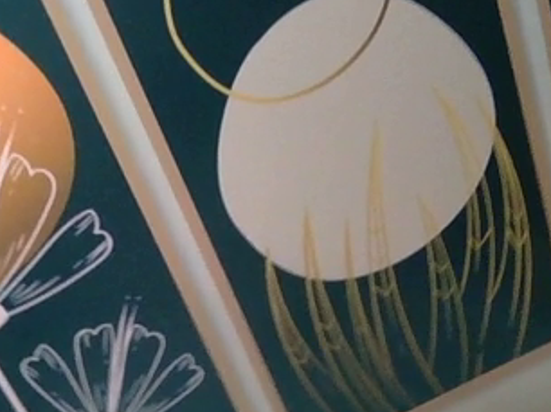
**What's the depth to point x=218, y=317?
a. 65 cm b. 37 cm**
a. 65 cm

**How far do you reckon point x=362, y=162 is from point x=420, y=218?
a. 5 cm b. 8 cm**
b. 8 cm

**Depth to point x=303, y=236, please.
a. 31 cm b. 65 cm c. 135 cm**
b. 65 cm

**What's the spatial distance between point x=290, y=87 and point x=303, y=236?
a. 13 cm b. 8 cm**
a. 13 cm

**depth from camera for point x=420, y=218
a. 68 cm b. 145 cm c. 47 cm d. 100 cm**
a. 68 cm

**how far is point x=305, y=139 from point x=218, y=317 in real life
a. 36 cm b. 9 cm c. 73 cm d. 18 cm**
d. 18 cm

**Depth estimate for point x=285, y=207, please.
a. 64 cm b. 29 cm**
a. 64 cm

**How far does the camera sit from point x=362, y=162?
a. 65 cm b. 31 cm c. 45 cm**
a. 65 cm

